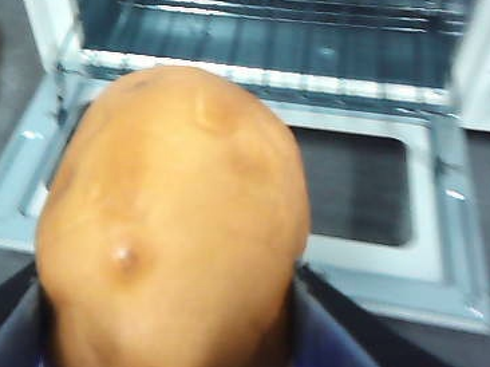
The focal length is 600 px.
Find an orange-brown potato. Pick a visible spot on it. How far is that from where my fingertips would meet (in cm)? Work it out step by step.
Where the fingertips would meet: pixel (173, 276), depth ≈ 13.4 cm
Orange-brown potato: pixel (173, 228), depth ≈ 10.5 cm
Ahead = object depth − fingertip depth = 10.5 − 13.4 = -2.9 cm
Right of the fingertips ≈ 0.0 cm
Down from the fingertips ≈ -1.4 cm
Straight-line distance = √(ahead² + right² + down²) = √((-2.9)² + 0.0² + (-1.4)²) = 3.2 cm
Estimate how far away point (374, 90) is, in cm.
41.3
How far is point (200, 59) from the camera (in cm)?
46.3
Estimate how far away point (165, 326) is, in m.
0.102
